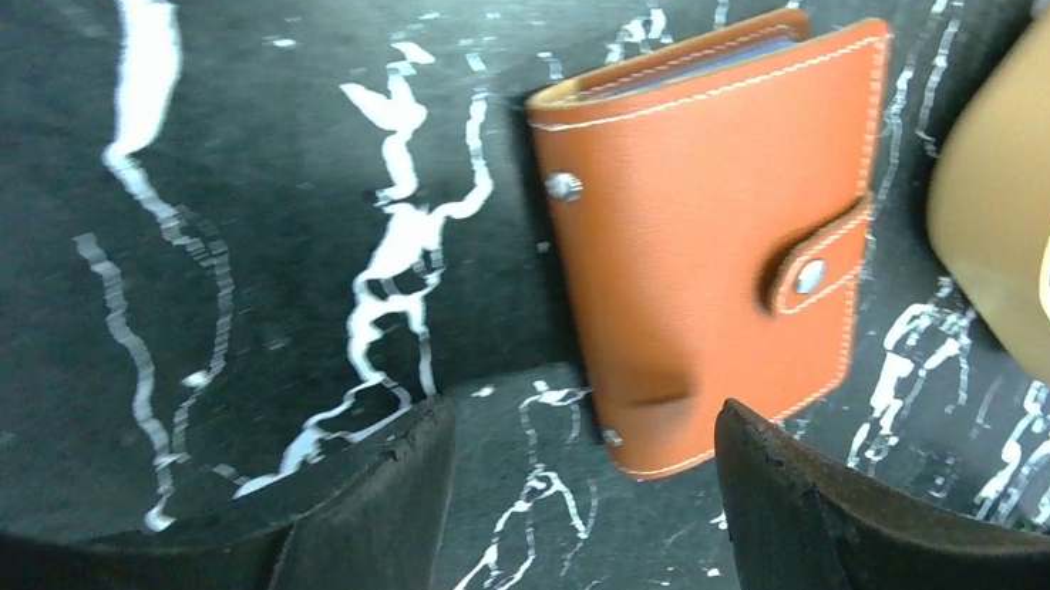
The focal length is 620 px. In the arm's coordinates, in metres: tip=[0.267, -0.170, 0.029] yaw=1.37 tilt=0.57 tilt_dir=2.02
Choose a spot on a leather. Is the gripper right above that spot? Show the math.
Leather: pixel (717, 159)
Where the gripper would land: (556, 373)
Offset right in the picture ~ 0.027 m
Offset up in the picture ~ 0.059 m
Picture right, in the arm's axes = (cos(yaw), sin(yaw)) = (cos(1.37), sin(1.37)) = (0.199, 0.980)
Picture up, in the arm's axes = (-sin(yaw), cos(yaw)) = (-0.980, 0.199)
Move = offset right * picture right + offset up * picture up = 0.027 * (0.199, 0.980) + 0.059 * (-0.980, 0.199) = (-0.052, 0.038) m
New position = tip + move = (0.267, -0.170) + (-0.052, 0.038) = (0.215, -0.132) m
Length of the move = sqrt((-0.052)**2 + 0.038**2) = 0.064 m
Lined up (within 0.02 m)? 0.064 >= 0.02, so no
